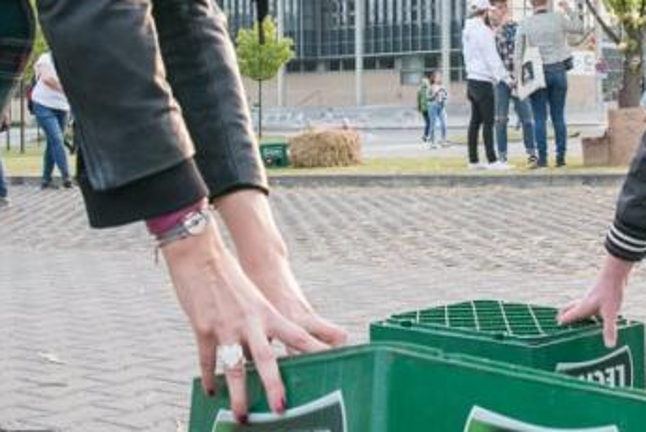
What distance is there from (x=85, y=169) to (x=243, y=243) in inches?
19.3

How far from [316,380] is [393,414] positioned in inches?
7.2

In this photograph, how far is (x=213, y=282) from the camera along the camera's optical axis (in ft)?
5.86

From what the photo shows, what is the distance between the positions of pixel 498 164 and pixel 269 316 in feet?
42.9

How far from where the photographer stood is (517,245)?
7.72 meters

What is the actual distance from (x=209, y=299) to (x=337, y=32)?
72.9 meters

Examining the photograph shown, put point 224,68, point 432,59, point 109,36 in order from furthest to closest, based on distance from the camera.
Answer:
point 432,59 > point 224,68 > point 109,36

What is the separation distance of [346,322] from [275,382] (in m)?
3.49

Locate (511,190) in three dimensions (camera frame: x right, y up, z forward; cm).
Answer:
(193, 25, 1213)

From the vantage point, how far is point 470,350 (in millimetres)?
2486

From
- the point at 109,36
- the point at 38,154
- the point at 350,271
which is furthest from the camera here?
the point at 38,154

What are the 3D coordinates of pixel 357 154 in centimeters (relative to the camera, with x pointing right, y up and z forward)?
(57, 99, 1946)

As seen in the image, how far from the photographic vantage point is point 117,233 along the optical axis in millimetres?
10078

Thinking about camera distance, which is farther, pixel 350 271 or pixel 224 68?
pixel 350 271

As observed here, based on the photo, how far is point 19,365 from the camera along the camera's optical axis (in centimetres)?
463

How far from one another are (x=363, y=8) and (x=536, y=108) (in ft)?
190

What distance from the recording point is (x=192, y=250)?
1.79 metres

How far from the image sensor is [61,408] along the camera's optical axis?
3.91 m

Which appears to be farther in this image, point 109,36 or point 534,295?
point 534,295

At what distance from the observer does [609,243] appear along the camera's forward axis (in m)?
2.64

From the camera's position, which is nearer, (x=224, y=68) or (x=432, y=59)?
(x=224, y=68)

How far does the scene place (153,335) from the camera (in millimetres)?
5169

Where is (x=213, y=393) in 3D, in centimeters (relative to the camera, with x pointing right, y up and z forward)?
(-16, -27, 187)
